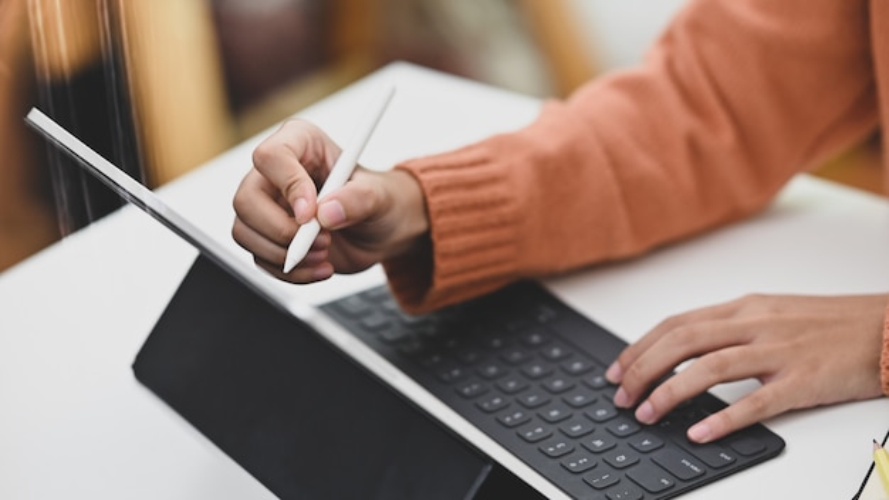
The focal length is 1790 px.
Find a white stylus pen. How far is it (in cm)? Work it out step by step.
Location: (337, 178)
Edge pixels: (284, 272), (389, 87)
Span in the image = √((389 − 284)² + (272 − 87)²) = 213 px
Actual span ≈ 13.2 cm
Distance = focal length × actual span / span in the image = 1790 × 13.2 / 213 = 110.9 cm
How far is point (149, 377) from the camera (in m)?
1.144
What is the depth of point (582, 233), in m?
1.385
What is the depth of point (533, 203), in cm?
135.6
